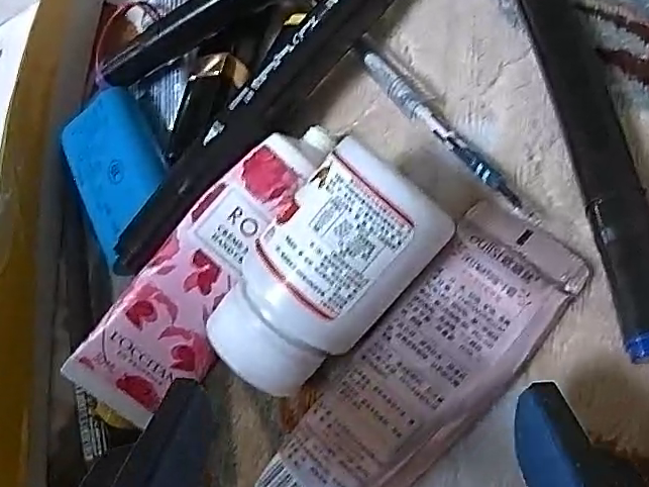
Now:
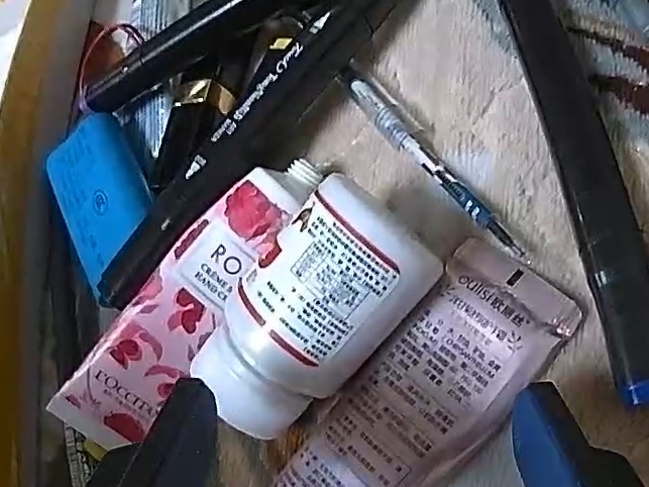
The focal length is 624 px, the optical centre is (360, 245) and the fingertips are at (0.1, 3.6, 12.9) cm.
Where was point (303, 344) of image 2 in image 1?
[320, 297]
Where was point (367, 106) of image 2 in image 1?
[380, 77]
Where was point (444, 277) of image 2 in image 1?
[456, 237]
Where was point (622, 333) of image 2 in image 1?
[628, 288]
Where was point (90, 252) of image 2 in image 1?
[105, 219]
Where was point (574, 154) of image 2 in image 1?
[581, 120]
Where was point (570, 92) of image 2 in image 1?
[577, 63]
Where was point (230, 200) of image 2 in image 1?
[247, 165]
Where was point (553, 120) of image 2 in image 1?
[560, 90]
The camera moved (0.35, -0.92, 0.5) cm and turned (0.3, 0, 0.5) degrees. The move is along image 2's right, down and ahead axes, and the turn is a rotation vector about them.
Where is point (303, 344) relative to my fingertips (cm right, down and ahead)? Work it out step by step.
In image 1: (320, 297)
Lens distortion: small
Corrected for the turn = (320, 297) rotated by (-0.3, 0, -0.5) degrees = (320, 301)
Shift in y = 301 − 344 = -43 px
Pixels from centre = 301 − 245 = 56 px
Depth = (focal length × move down − pixels from centre × move ahead) / shift = (624 × (-0.92) − 56 × 0.5) / (-43) = (-574.08 − 28) / (-43) = -602.08 / (-43) = 14.0 cm
Right of the camera = (x − centre x) × depth / focal length = (303 − 360) × 14.0 / 624 = -1.3 cm
Down from the camera = (y − centre y) × depth / focal length = (344 − 245) × 14.0 / 624 = 2.2 cm
From the fingertips = (right, down, depth) − fingertips = (-1.3, 2.2, 14.0) − (0.1, 3.6, 12.9) = (-1.4, -1.4, 1.1) cm
Between the fingers? maybe
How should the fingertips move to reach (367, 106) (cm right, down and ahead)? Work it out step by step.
In image 1: (380, 77)
Lens distortion: too large to triangulate
Depth ≈ 17.9 cm
Right of the camera = (x − centre x) × depth / focal length = (367 − 360) × 17.9 / 624 = 0.2 cm
Down from the camera = (y − centre y) × depth / focal length = (106 − 245) × 17.9 / 624 = -4.0 cm
From the fingertips = (right, down, depth) − fingertips = (0.2, -4.0, 17.9) − (0.1, 3.6, 12.9) = (0.1, -7.6, 5.0) cm
Between the fingers? no
